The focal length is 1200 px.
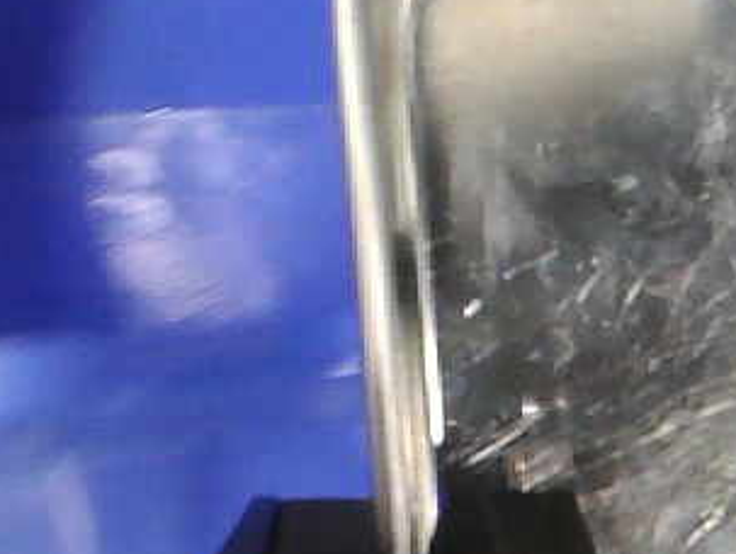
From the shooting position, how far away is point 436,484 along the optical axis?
0.424 feet

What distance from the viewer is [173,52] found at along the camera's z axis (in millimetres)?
528

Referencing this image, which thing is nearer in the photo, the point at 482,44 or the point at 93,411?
the point at 482,44

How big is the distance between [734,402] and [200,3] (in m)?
0.403

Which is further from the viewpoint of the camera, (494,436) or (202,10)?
(202,10)

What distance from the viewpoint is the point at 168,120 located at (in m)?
0.548

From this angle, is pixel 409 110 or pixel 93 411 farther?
pixel 93 411

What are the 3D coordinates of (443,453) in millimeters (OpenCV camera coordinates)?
(8, 20, 136)

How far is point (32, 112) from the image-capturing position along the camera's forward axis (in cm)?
52.8

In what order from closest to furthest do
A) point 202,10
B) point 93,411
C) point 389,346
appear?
point 389,346, point 93,411, point 202,10

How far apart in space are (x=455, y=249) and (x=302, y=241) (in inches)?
15.35

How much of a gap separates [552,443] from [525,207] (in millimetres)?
28

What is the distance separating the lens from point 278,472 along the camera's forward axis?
0.258 metres

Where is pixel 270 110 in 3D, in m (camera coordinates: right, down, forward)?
(-0.045, -0.078, 0.557)

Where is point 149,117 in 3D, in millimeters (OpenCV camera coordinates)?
(-100, -73, 546)

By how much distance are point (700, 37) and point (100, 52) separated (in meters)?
0.408

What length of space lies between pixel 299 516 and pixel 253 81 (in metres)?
0.454

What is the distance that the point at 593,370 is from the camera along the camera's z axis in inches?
5.68

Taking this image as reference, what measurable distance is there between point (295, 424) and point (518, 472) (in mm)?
109

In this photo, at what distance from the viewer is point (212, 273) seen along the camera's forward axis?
1.680 ft

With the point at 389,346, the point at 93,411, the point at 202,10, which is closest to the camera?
the point at 389,346

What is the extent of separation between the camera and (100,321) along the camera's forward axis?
491 millimetres

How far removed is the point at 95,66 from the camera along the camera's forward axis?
523 mm
